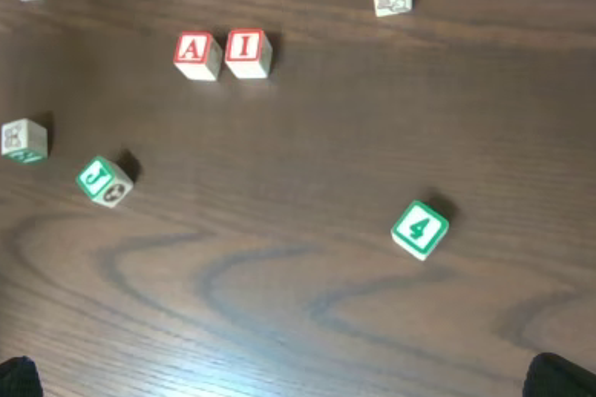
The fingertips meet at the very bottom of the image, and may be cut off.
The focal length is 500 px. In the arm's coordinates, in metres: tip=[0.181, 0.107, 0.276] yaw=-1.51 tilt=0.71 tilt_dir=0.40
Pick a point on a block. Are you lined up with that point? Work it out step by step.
Block: at (422, 227)
Where the gripper would land if lowered straight down: (384, 350)
Gap right in the picture ≈ 0.031 m
Gap up in the picture ≈ 0.084 m
Picture right, in the arm's axes = (cos(yaw), sin(yaw)) = (cos(-1.51), sin(-1.51)) = (0.061, -0.998)
Picture up, in the arm's axes = (-sin(yaw), cos(yaw)) = (0.998, 0.061)
Move = gap right * picture right + gap up * picture up = 0.031 * (0.061, -0.998) + 0.084 * (0.998, 0.061) = (0.086, -0.026) m
Target = tip + move = (0.181, 0.107) + (0.086, -0.026) = (0.267, 0.081) m
Length of the move = sqrt(0.086^2 + (-0.026)^2) = 0.090 m
Lined up (within 0.02 m)? 0.090 >= 0.02, so no
